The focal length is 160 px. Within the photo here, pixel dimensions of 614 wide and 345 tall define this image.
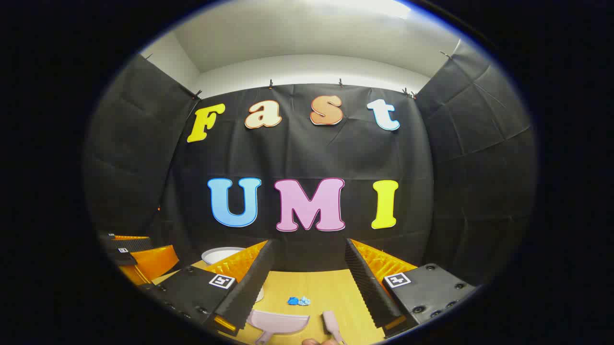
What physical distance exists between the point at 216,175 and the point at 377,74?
59.68 inches

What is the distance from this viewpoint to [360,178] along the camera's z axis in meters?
0.744

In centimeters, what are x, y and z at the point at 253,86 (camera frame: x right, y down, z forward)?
(-40.2, -75.7, 89.3)

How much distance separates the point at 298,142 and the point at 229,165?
405 mm

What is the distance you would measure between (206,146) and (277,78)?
75.7 cm

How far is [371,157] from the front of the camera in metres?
0.767

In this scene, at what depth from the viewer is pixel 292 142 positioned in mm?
779

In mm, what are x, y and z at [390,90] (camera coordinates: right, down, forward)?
(667, -786, 912)

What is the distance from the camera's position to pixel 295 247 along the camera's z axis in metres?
0.692

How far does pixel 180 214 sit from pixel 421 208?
4.851ft

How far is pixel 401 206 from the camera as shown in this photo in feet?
2.331

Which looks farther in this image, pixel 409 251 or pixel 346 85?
pixel 346 85

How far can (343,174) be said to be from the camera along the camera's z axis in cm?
74.8

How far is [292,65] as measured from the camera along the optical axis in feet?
3.085

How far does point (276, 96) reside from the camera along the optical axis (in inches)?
33.90

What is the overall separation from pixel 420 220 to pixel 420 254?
275mm

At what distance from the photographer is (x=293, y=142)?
77.9 centimetres

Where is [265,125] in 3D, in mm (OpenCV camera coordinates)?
(-238, -326, 806)

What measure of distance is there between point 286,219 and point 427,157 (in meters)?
0.944
